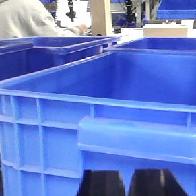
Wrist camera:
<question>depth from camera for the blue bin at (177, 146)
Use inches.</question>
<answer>10.2</answer>
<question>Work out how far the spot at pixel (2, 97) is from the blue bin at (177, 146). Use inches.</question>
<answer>6.6</answer>
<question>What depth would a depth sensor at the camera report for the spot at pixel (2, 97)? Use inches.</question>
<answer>12.5</answer>
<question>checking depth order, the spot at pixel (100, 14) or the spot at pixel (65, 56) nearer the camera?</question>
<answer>spot at pixel (65, 56)</answer>
